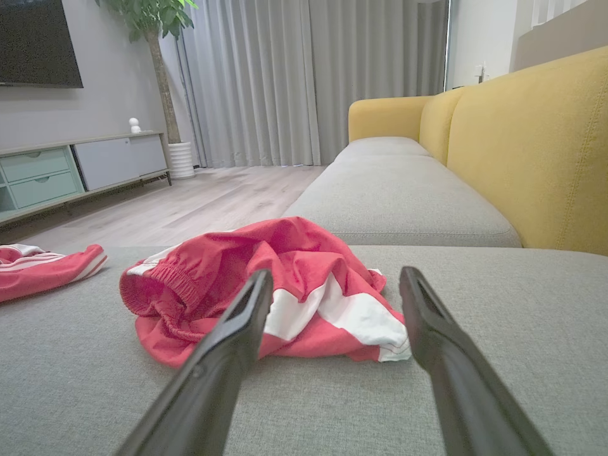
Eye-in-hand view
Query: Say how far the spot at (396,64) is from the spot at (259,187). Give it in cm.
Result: Best guess: 202.5 cm.
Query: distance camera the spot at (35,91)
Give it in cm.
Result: About 233.6 cm.
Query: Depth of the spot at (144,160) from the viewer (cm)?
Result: Maybe 284.6 cm.
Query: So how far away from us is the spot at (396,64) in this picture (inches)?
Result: Its depth is about 132.5 in.
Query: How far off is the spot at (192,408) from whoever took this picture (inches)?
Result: It's roughly 2.4 in from the lens.
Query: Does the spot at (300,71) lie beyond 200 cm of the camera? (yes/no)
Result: Yes.
